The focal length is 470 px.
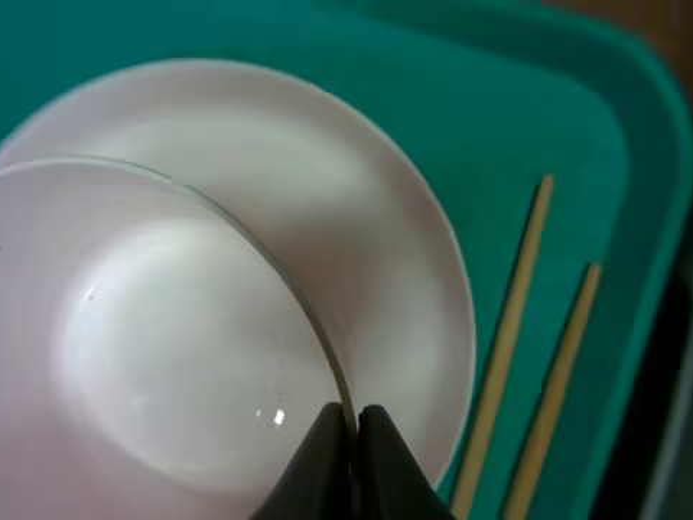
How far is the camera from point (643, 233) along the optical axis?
0.15m

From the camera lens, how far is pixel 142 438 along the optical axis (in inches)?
5.12

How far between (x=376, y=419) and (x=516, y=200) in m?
0.11

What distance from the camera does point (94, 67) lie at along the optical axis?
178mm

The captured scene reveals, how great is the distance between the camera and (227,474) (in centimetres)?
13.0

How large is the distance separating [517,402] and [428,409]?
0.04m

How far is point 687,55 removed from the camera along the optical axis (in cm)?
16.4

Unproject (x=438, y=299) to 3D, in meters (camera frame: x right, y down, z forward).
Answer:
(0.030, 0.013, 0.152)

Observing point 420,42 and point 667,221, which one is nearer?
point 667,221

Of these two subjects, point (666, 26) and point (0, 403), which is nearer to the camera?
point (0, 403)

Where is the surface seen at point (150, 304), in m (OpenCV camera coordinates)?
(-0.053, 0.012, 0.127)

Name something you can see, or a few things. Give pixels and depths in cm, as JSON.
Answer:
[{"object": "teal tray", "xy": [256, 42], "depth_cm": 17.4}, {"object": "pink bowl", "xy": [111, 347], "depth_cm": 12.9}, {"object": "chopsticks", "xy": [508, 347], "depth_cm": 16.4}, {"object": "plate", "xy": [357, 217], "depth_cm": 16.0}]

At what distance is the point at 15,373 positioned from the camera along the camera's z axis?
122 mm

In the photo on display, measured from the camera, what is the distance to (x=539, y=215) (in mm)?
162

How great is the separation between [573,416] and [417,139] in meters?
0.11

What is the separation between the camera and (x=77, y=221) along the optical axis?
113 millimetres

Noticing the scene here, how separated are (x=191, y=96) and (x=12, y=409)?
0.349ft

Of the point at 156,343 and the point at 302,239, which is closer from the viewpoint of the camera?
the point at 156,343
